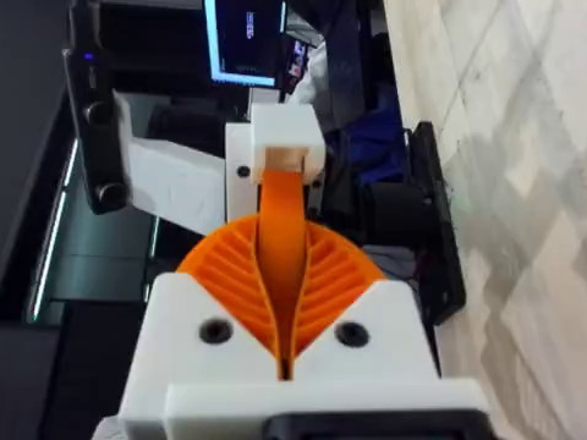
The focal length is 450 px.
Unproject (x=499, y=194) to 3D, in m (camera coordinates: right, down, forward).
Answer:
(0.154, -0.019, 0.343)

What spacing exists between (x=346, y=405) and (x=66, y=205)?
3241mm

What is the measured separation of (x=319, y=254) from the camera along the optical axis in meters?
0.157

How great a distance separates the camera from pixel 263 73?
1939 mm

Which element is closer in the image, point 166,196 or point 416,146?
point 166,196

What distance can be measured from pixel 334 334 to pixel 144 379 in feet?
0.162

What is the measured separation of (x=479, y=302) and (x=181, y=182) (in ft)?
0.816

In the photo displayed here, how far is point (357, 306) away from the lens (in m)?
0.129

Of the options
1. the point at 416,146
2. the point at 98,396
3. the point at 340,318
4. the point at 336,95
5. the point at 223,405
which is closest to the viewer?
the point at 223,405

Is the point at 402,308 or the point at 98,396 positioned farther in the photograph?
the point at 98,396

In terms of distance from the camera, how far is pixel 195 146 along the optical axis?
1.069 feet

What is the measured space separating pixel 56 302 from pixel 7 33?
1.485 meters

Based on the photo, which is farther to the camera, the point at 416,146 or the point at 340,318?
the point at 416,146

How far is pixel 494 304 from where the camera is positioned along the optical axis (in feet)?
1.115

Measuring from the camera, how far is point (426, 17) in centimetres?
52.1

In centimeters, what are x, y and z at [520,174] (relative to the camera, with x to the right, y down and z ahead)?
(15.6, -3.2, 31.7)

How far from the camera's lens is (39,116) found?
6.541 ft

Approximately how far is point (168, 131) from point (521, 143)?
0.251 m

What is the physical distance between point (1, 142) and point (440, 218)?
207.3 centimetres

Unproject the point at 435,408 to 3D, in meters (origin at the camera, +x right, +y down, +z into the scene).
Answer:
(0.030, 0.040, 0.096)

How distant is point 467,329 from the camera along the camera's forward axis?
1.241 ft

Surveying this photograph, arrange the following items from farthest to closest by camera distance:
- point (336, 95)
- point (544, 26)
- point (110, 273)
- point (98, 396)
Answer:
point (110, 273), point (98, 396), point (336, 95), point (544, 26)

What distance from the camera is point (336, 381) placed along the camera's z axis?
4.00 inches
